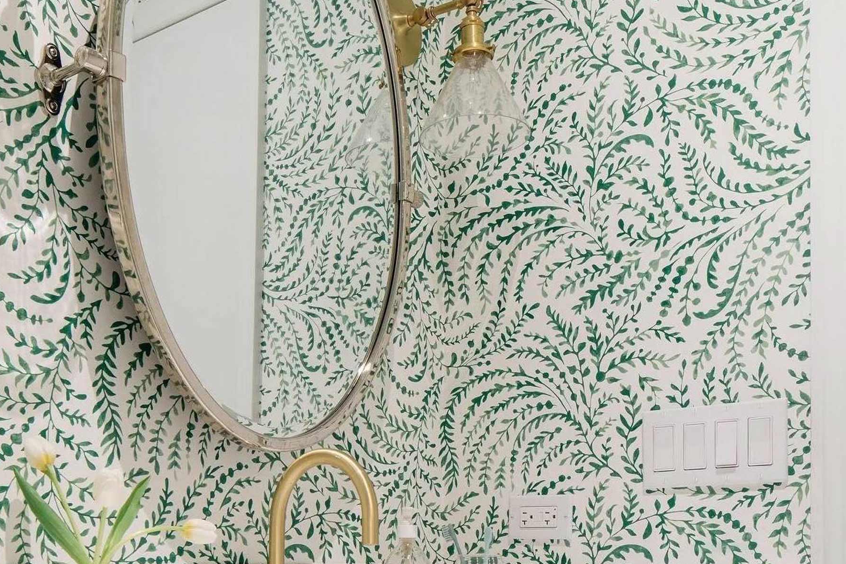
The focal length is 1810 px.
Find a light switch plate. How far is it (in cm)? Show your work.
Pixel: (716, 445)
Edges: (644, 452), (787, 438)
Span in the image = sqrt((787 - 644)**2 + (452 - 438)**2) = 144 px
Physical span ~ 20.3 cm
Distance from the camera = focal length * physical span / span in the image = 1810 * 20.3 / 144 = 255.2 cm
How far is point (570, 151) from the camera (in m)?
2.781
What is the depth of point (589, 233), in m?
2.738
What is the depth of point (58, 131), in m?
2.283
